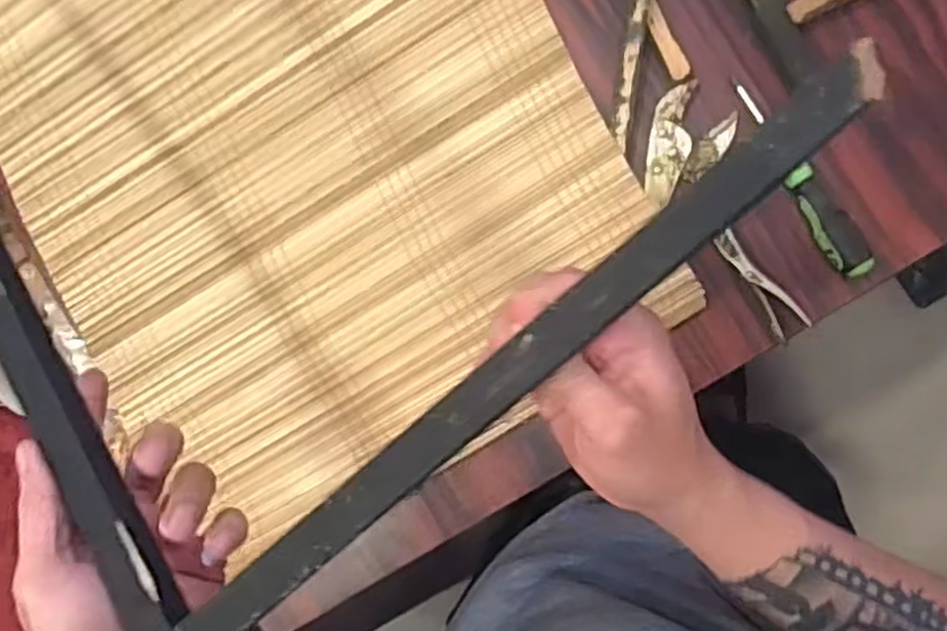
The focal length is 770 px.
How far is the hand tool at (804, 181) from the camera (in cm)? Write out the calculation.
Opposite edges: (734, 90), (868, 274)
Physical size across the view: about 18.1 cm
Size in the image = sqrt((868 - 734)^2 + (274 - 90)^2) = 228 px
Distance from the camera = focal length * physical size / size in the image = 770 * 18.1 / 228 = 61.1 cm
